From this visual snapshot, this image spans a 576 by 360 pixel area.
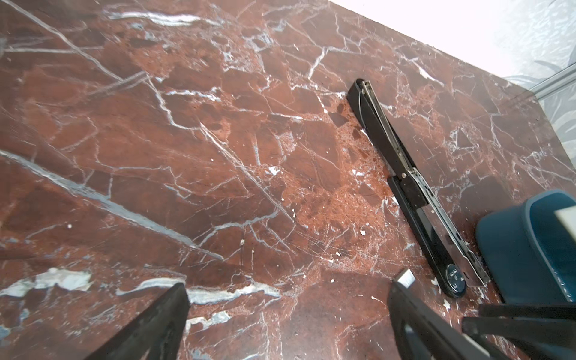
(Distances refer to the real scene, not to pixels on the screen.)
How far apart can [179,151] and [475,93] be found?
609 mm

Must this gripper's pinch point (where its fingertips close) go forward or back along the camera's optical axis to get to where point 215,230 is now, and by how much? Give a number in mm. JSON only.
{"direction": "forward", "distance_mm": 94}

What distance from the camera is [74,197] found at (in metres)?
0.164

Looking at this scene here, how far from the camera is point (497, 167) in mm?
377

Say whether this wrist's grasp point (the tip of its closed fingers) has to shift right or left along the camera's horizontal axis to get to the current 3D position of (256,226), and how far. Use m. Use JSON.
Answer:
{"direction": "left", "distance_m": 0.030}

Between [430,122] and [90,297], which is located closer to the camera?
[90,297]

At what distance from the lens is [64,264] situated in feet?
0.487

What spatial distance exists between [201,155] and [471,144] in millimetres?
465

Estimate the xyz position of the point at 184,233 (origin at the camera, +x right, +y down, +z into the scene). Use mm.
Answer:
(-91, 46, 179)

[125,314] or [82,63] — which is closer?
[125,314]

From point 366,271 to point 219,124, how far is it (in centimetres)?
22.2

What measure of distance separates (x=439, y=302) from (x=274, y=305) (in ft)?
0.649

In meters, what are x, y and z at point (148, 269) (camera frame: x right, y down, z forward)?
(-0.111, 0.068, 0.163)

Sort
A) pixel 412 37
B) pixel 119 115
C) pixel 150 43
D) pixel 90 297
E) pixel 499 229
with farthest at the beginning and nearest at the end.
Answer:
pixel 412 37 → pixel 499 229 → pixel 150 43 → pixel 119 115 → pixel 90 297

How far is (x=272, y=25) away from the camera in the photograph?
31.5 centimetres

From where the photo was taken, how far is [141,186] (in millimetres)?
182

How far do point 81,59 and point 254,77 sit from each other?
0.176 meters

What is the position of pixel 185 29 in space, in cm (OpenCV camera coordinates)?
(-13.1, -17.9, 25.9)

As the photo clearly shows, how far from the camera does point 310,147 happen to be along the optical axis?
0.255 m

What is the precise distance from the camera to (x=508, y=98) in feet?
1.652

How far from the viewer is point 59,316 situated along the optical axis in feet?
0.454

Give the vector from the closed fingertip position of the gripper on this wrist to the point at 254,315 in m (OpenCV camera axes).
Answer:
(-0.027, 0.060, 0.080)

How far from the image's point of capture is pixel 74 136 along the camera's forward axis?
17.9 cm

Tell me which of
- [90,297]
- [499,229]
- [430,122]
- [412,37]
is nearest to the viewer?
[90,297]

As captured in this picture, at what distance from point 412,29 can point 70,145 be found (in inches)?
24.91

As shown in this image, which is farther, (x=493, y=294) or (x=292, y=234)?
(x=493, y=294)

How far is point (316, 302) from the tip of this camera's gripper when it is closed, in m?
0.120
